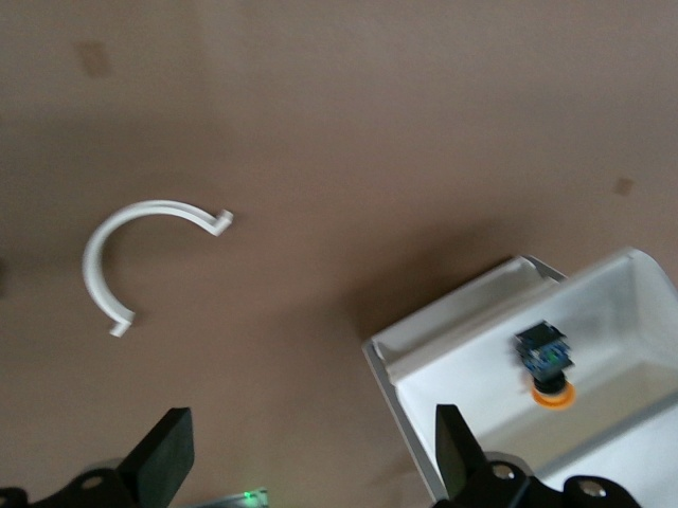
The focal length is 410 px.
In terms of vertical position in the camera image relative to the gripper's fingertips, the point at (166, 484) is further down.
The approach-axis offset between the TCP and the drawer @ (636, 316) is 24.3 cm.
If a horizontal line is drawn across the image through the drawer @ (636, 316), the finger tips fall below it.
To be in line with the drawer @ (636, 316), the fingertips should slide 30.4 cm to the right.
